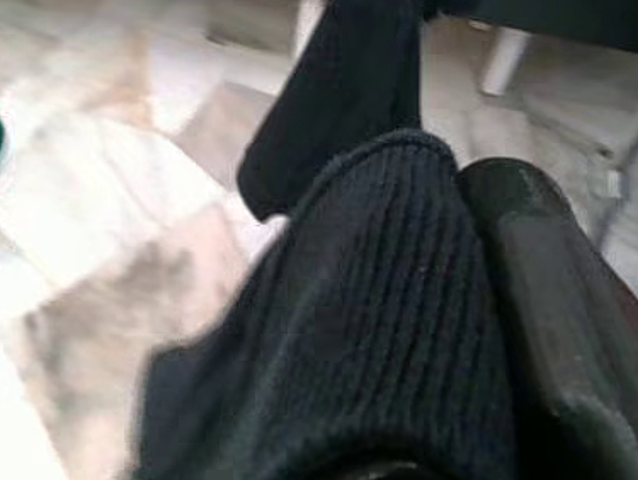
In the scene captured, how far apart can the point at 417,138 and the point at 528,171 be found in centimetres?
1.4

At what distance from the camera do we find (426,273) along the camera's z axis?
0.063 m

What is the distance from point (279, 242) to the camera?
94 mm

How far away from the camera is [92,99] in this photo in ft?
3.857

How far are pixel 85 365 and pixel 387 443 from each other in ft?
2.891

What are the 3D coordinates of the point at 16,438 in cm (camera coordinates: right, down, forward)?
(-35.2, 23.0, 82.0)

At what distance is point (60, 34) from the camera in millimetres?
1273

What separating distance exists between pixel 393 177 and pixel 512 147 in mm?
1270

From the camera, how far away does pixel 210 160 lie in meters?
1.131

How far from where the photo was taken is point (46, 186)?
1.047 meters

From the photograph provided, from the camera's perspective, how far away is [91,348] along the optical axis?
899mm

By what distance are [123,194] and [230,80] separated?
0.337 metres

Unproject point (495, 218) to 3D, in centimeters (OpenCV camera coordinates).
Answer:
(1.9, -0.2, 7.3)

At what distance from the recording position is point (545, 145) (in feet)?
4.264

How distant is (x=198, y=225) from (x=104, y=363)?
25.4 cm

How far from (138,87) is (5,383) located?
576 millimetres

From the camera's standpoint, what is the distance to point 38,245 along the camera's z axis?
98.0 cm

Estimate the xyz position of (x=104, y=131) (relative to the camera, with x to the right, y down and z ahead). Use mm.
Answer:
(-352, -179, 1135)
